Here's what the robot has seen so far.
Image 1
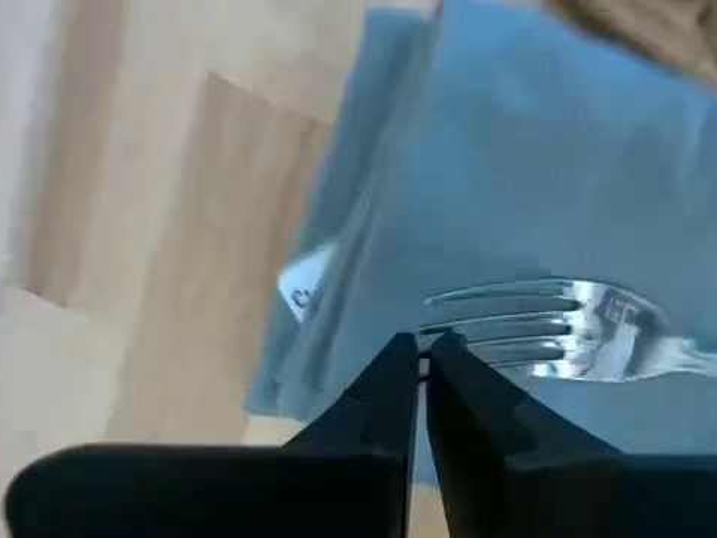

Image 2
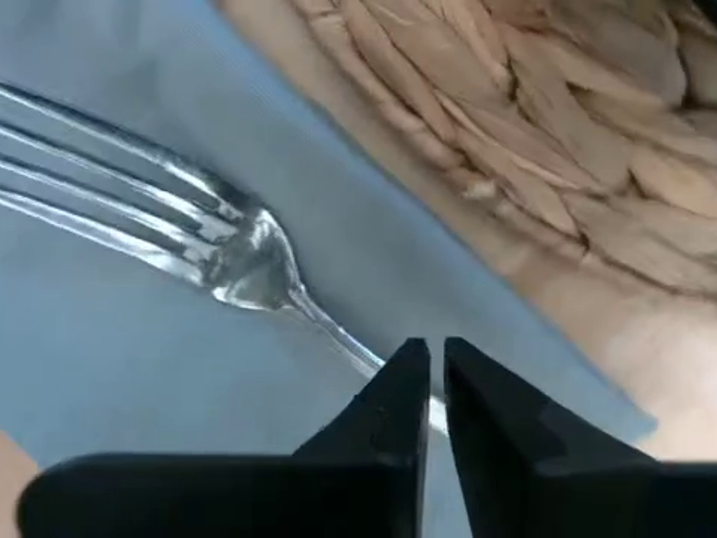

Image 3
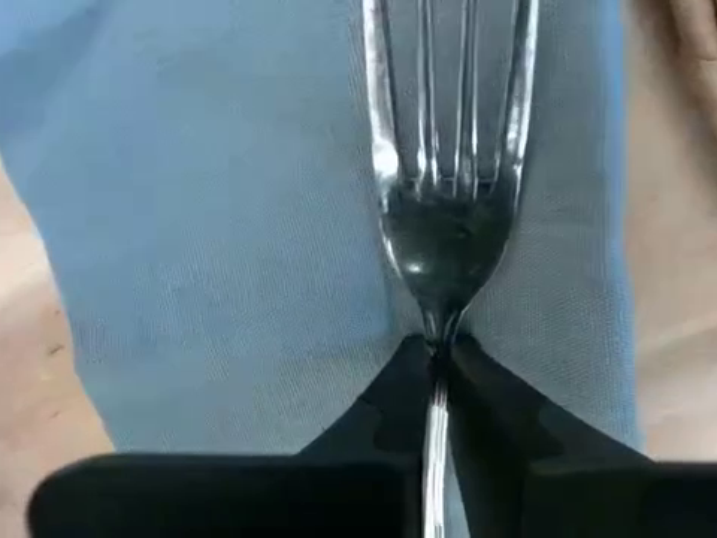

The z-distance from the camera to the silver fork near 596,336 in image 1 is 12.3 cm.
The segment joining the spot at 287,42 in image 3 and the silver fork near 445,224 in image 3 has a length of 4.9 cm.
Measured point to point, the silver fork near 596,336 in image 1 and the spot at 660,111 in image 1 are 5.7 cm apart.
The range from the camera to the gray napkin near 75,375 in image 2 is 14.2 cm.
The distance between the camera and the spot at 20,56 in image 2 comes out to 11.7 cm.
